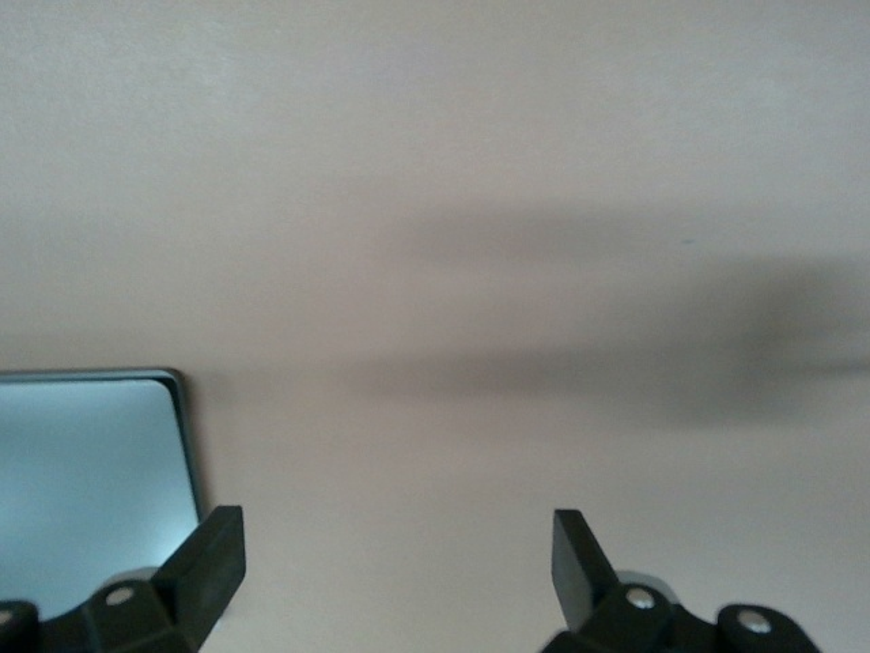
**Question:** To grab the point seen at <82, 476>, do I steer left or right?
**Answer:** Left, that's it.

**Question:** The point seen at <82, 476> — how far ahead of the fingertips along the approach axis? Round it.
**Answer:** Estimated 7 in.

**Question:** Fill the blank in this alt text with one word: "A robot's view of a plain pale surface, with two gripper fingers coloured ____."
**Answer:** Black

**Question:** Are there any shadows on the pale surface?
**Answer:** Yes, there are soft, dark shadows on the right side of the surface.

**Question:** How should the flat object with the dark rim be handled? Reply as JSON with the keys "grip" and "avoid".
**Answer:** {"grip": "hold it gently by its rim", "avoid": "pressing hard on or scratching its smooth face"}

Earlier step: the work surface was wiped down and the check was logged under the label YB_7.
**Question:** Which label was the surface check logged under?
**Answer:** Label YB_7

